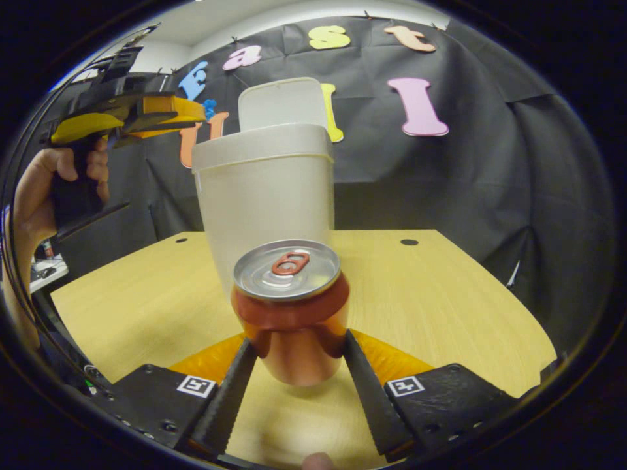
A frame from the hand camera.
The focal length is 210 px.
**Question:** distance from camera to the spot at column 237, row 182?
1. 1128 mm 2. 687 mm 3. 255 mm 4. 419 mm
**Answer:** 3

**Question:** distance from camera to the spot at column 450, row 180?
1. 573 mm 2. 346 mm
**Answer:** 1

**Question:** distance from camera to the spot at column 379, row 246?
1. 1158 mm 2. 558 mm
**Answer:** 2

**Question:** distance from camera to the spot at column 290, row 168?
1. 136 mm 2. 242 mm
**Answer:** 2

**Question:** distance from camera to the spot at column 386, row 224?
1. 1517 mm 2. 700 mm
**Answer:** 2

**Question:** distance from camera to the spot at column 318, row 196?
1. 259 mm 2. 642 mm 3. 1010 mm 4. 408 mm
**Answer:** 1

